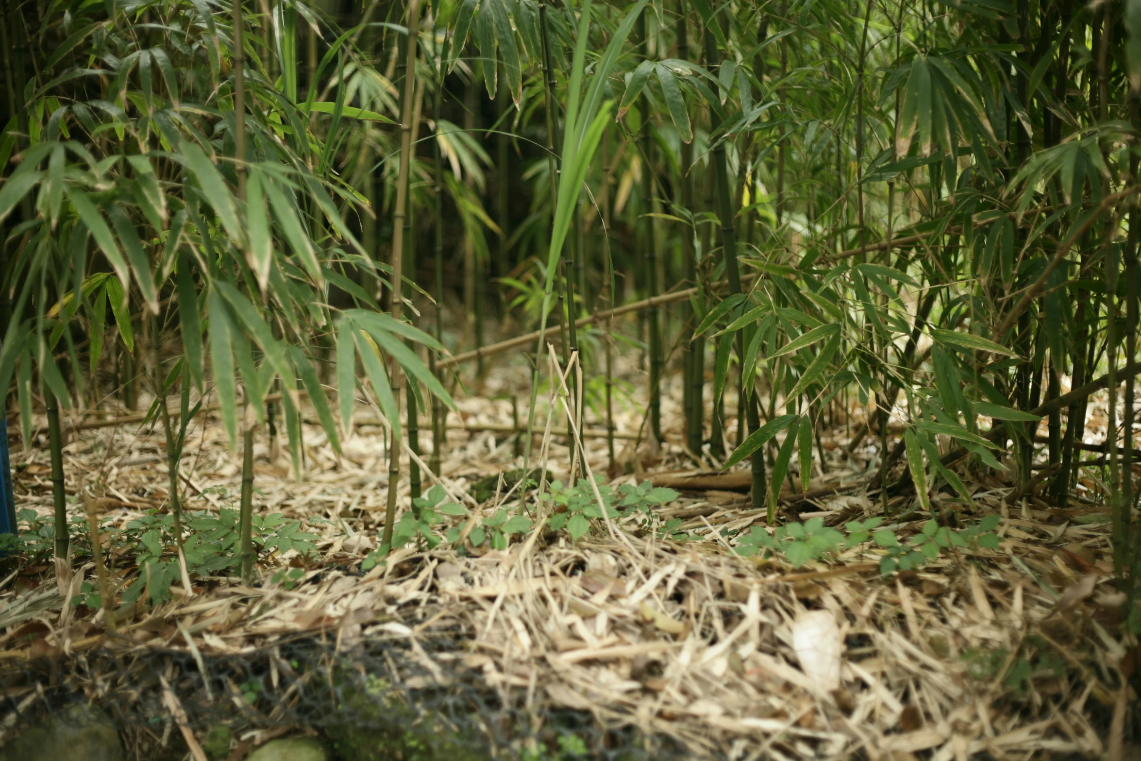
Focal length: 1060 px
additional distance the green bamboo stalk at (x=736, y=285) beyond the spot at pixel (x=775, y=601):
0.3 meters
sensor-to-green bamboo leaf at (x=224, y=363) distance:
1.4 meters
Distance (the spot at pixel (x=775, y=601), the green bamboo leaf at (x=224, y=363)):
0.8 meters
camera range to the spot at pixel (x=792, y=596):
1.5 meters
the fallen bamboo cane at (x=673, y=299) or the white dried leaf at (x=818, y=647) nearer camera:
the white dried leaf
depth of the spot at pixel (x=745, y=651):
1.5 meters
the spot at pixel (x=518, y=644) depth value:
1.5 meters
